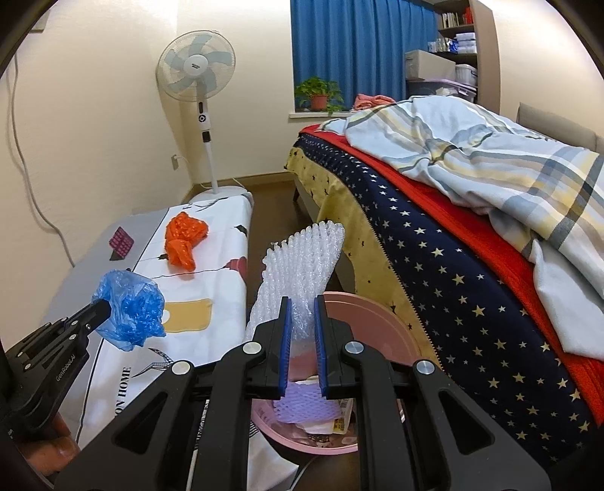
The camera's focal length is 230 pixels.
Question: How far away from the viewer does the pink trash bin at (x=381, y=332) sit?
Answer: 34.0cm

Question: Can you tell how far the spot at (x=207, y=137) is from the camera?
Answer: 118.8cm

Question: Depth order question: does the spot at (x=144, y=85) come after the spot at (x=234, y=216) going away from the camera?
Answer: yes

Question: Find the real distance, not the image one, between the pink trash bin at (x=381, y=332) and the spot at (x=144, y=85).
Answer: 131.0cm

